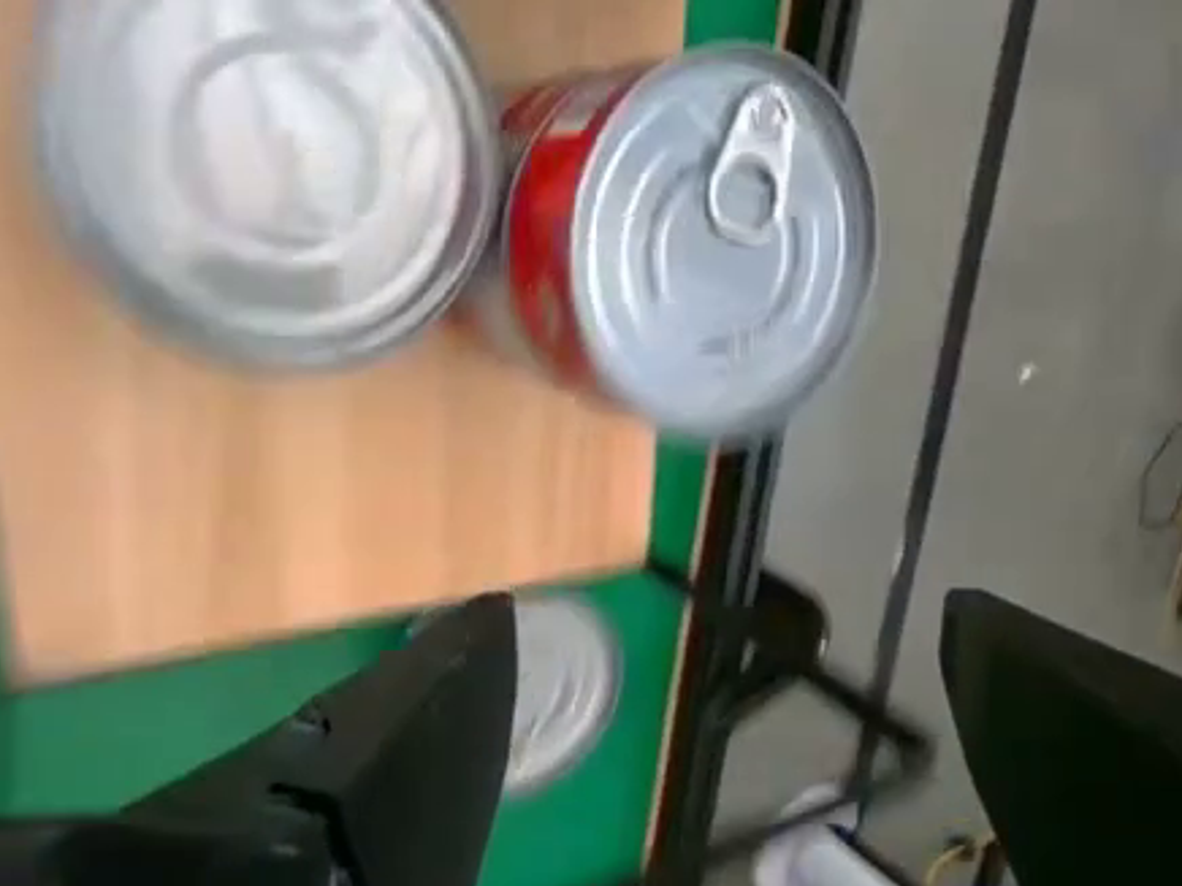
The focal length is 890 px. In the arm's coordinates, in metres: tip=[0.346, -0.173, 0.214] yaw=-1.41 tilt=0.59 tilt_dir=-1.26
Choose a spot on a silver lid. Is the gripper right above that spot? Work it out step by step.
Silver lid: at (706, 231)
Spot straight below the gripper: (332, 408)
Offset right in the picture: about 0.062 m
Offset up in the picture: about 0.049 m
Picture right, in the arm's axes = (cos(yaw), sin(yaw)) = (cos(-1.41), sin(-1.41)) = (0.160, -0.987)
Picture up, in the arm's axes = (-sin(yaw), cos(yaw)) = (0.987, 0.160)
Move = offset right * picture right + offset up * picture up = 0.062 * (0.160, -0.987) + 0.049 * (0.987, 0.160) = (0.058, -0.053) m
New position = tip + move = (0.346, -0.173) + (0.058, -0.053) = (0.404, -0.226) m
Length of the move = sqrt(0.058^2 + (-0.053)^2) = 0.079 m
Lined up (within 0.02 m)? 0.079 >= 0.02, so no
